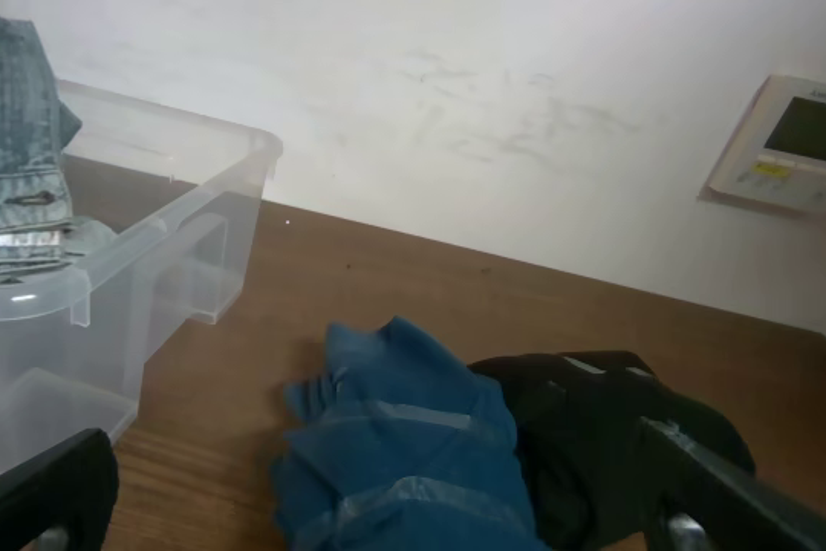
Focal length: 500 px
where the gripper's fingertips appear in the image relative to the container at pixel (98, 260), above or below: below
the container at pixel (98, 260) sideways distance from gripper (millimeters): left 101
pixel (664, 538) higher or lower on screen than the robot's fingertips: lower
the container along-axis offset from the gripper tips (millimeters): 108
